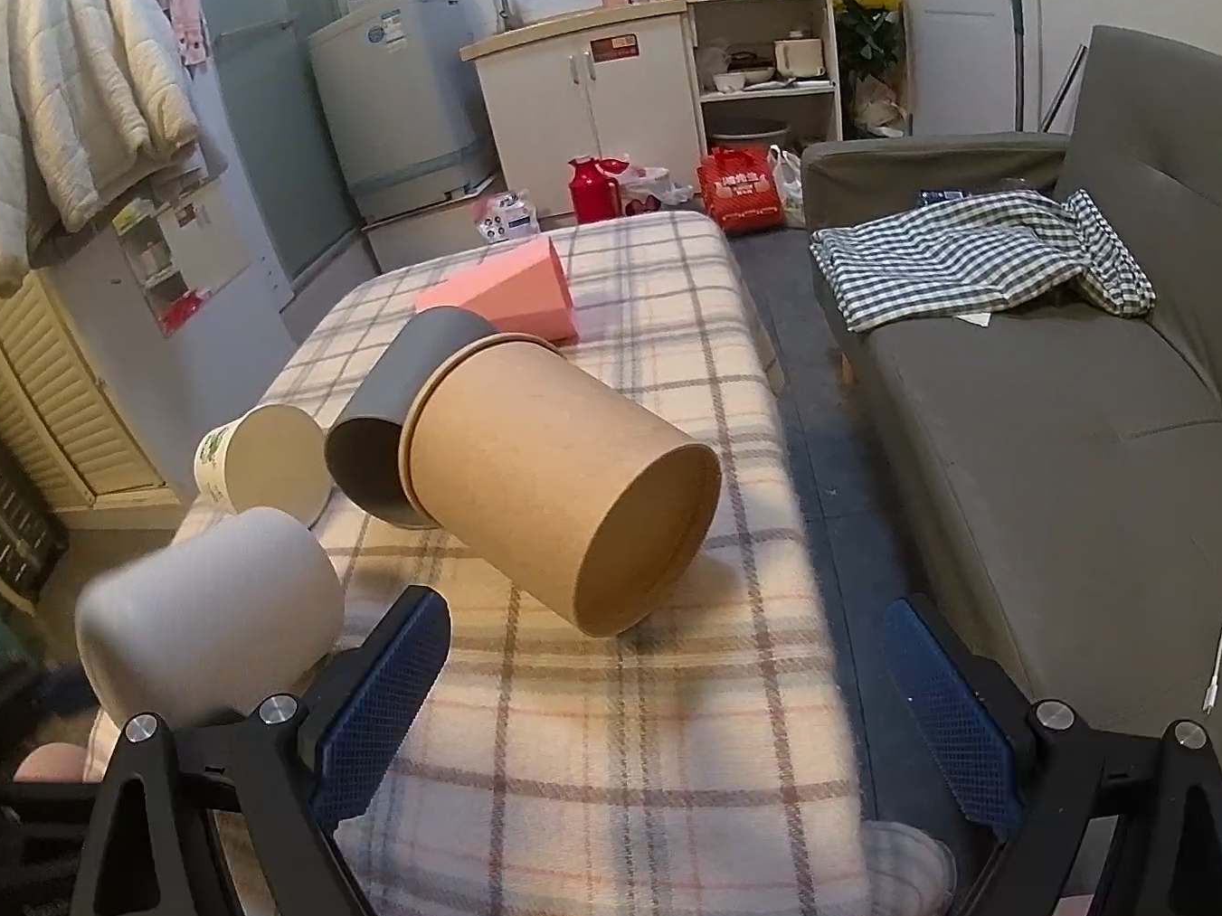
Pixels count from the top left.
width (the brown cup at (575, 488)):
7.0 centimeters
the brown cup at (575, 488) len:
11.7 centimeters
